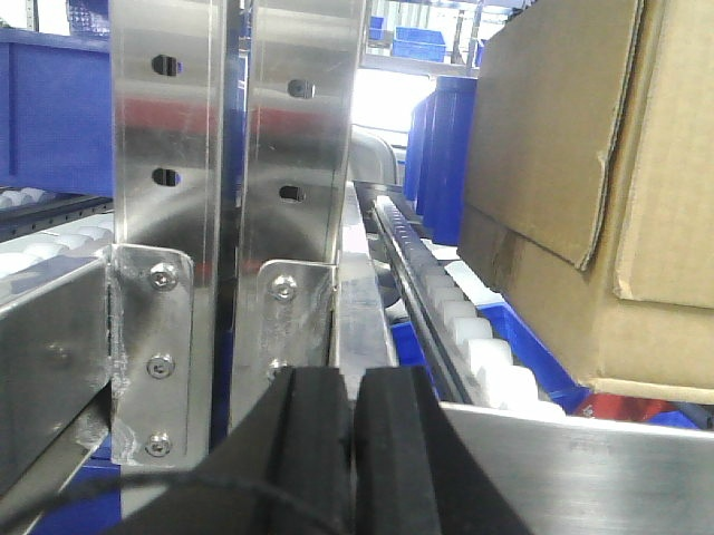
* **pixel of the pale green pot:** Not visible
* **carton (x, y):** column 580, row 190
